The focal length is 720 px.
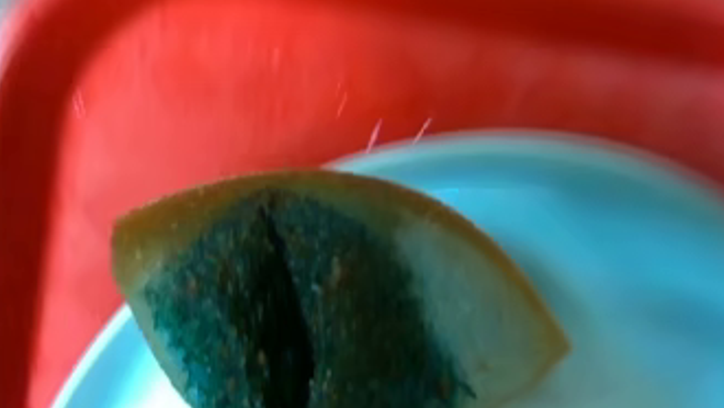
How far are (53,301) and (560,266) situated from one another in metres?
0.108

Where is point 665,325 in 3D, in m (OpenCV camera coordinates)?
(0.068, 0.027, 0.166)

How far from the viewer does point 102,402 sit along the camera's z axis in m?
0.146

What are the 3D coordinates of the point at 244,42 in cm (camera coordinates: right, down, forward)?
(-2.4, -3.3, 14.5)

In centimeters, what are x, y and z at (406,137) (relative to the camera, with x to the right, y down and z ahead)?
(0.9, -1.5, 15.3)

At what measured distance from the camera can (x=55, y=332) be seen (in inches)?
5.71

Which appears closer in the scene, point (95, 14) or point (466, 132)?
point (95, 14)

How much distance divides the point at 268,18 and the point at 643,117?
0.282 feet

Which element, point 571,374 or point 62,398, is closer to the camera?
point 62,398

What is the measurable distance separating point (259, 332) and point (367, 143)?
0.087 m

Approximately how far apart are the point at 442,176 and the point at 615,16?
4.9 cm

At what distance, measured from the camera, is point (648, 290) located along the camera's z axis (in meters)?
0.163

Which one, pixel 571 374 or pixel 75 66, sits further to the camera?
pixel 571 374

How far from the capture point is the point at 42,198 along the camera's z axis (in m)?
0.140

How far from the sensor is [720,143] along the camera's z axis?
166 millimetres

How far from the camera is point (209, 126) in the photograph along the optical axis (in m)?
0.145

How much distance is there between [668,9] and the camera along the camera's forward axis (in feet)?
0.482

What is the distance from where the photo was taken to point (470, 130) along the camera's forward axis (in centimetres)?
15.6

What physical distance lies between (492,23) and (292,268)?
0.097 m

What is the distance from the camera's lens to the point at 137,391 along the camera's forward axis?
0.480 feet

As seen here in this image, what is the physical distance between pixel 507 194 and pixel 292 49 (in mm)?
55
